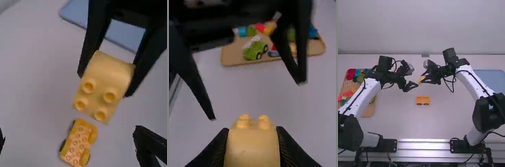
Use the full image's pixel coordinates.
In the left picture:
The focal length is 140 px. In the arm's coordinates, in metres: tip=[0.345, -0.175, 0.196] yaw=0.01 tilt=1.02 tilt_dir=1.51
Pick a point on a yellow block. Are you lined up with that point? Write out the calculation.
Yellow block: at (105, 87)
Where the gripper would land if it went straight down: (56, 158)
Offset right in the picture ≈ 0.022 m
Offset up in the picture ≈ 0.027 m
Picture right, in the arm's axes = (cos(yaw), sin(yaw)) = (cos(0.01), sin(0.01)) = (1.000, 0.010)
Picture up, in the arm's axes = (-sin(yaw), cos(yaw)) = (-0.010, 1.000)
Move = offset right × picture right + offset up × picture up = 0.022 × (1.000, 0.010) + 0.027 × (-0.010, 1.000) = (0.022, 0.027) m
Target = tip + move = (0.345, -0.175) + (0.022, 0.027) = (0.367, -0.148) m
Length of the move = √(0.022² + 0.027²) = 0.035 m
Lined up (within 0.02 m)? 0.035 ≥ 0.02, so no
